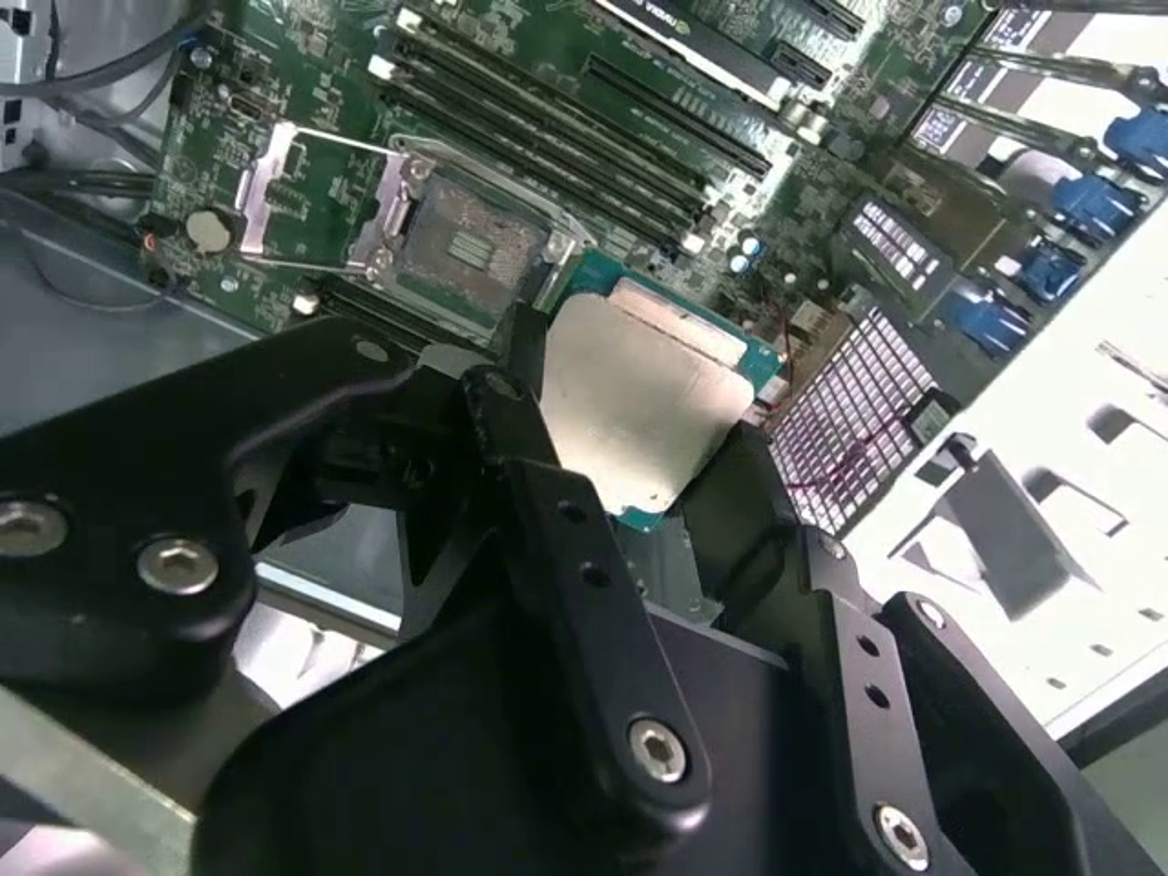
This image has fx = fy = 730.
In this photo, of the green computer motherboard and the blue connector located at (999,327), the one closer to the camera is the blue connector.
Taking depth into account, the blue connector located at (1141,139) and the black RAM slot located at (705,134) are 156 mm apart.
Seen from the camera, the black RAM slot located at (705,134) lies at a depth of 305 mm.
